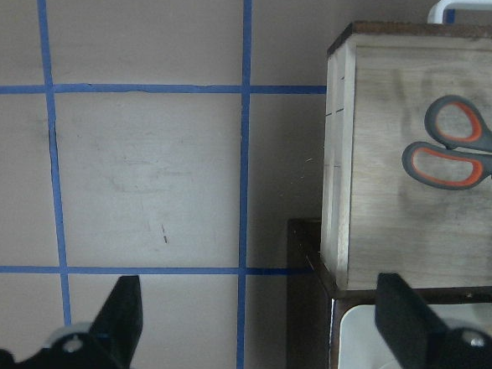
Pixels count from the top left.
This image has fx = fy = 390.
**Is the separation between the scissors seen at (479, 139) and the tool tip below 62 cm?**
yes

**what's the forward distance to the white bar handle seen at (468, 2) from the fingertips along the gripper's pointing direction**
21.5 cm more.

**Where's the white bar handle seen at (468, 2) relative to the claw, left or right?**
My answer: right.

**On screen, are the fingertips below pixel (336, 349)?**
No.

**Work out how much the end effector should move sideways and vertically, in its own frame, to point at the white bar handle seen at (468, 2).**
Move the gripper 18.8 cm right and 15.3 cm up.

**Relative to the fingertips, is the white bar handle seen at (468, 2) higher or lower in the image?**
In the image, the white bar handle seen at (468, 2) appears higher than the fingertips.

